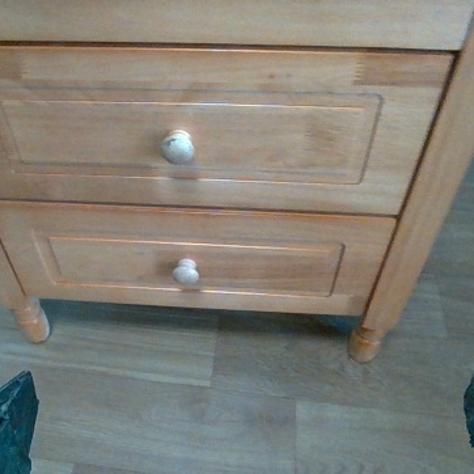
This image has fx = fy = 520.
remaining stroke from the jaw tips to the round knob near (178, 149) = 0.30 meters
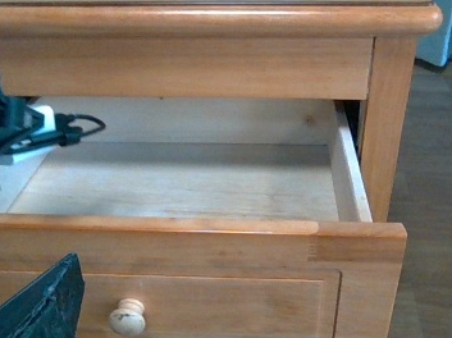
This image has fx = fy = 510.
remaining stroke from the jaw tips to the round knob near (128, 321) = 0.16 meters
